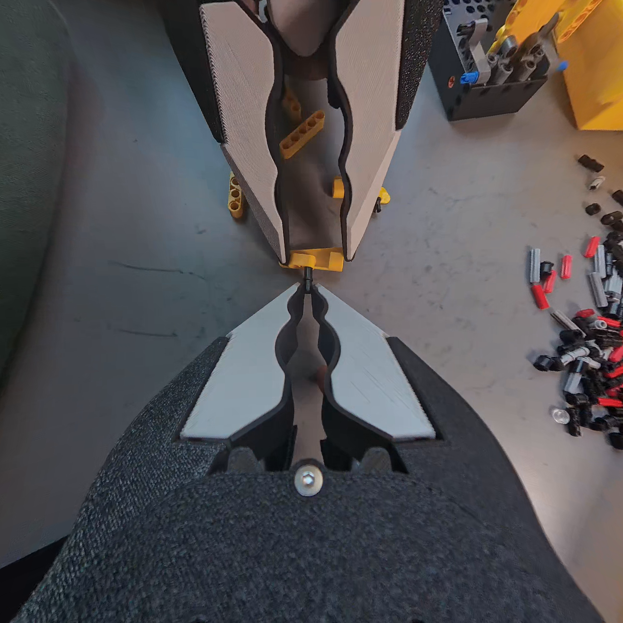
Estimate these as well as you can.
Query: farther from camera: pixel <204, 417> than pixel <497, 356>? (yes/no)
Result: No
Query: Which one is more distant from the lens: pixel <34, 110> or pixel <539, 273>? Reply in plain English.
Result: That would be pixel <539, 273>.
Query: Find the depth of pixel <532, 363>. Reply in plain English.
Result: Pixel <532, 363> sits about 0.164 m away.
